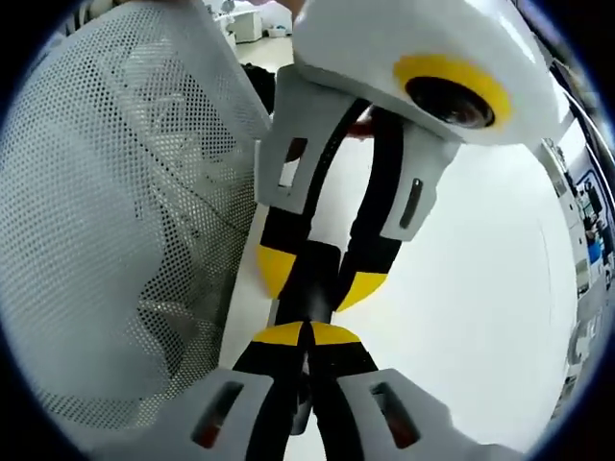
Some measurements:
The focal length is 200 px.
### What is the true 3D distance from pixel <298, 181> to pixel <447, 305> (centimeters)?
approx. 18 centimeters

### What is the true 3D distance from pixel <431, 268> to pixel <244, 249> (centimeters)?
approx. 17 centimeters

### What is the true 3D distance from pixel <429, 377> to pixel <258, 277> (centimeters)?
approx. 18 centimeters

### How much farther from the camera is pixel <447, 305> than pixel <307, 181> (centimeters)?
approx. 6 centimeters

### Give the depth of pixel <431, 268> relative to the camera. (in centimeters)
approx. 16 centimeters

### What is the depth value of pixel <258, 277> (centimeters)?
approx. 15 centimeters

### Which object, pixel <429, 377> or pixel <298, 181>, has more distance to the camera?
pixel <429, 377>

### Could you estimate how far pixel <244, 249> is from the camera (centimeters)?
approx. 16 centimeters

